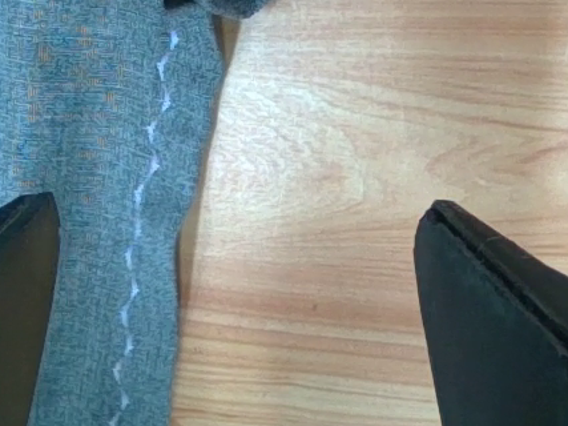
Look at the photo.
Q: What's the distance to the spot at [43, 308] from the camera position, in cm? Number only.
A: 14.3
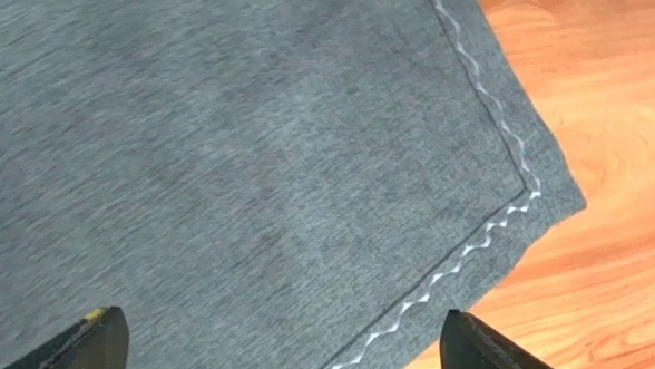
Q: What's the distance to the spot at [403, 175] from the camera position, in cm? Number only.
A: 34.3
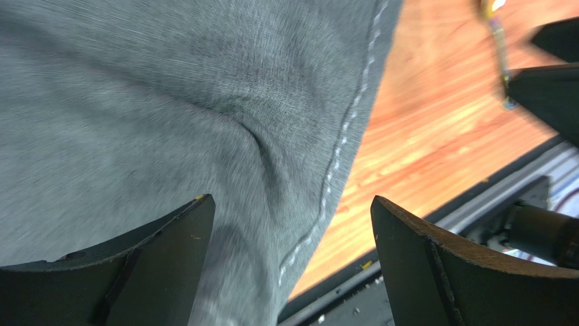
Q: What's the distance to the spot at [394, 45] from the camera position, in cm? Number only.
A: 25.3
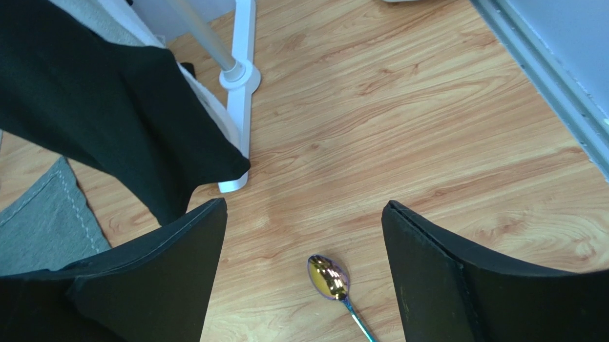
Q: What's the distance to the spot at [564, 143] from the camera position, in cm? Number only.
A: 32.4
